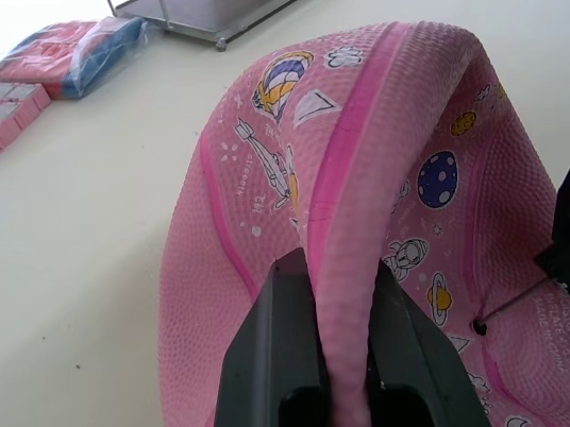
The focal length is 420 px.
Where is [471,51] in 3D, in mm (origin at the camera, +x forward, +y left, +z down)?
(95, -43, -37)

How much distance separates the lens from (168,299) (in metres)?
0.142

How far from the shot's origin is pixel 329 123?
0.072 metres

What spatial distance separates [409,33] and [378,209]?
0.042 m

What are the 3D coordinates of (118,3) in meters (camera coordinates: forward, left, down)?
(0.579, 0.231, -0.292)

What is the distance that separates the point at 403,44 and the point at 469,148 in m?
0.070

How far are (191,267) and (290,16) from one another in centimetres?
45.3

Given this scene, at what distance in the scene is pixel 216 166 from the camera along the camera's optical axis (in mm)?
128

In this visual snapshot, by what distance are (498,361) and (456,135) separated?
0.073 m

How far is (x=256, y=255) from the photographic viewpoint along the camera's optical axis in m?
0.123

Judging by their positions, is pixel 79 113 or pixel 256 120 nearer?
pixel 256 120

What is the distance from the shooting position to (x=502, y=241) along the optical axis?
0.472 feet

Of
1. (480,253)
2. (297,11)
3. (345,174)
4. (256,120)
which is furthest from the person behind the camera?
(297,11)

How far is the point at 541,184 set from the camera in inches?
5.49

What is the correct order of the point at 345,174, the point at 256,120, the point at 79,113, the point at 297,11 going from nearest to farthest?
the point at 345,174
the point at 256,120
the point at 79,113
the point at 297,11

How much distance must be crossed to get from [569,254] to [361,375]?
11.3 cm

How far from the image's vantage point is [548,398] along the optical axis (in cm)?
12.6

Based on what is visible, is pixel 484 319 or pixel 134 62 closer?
pixel 484 319

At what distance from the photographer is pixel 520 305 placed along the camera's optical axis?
141 mm

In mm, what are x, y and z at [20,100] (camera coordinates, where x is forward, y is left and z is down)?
(396, 252, -108)

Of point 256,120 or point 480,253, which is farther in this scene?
point 480,253

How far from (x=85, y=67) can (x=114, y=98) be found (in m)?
0.045

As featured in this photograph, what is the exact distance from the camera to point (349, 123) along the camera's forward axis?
69mm
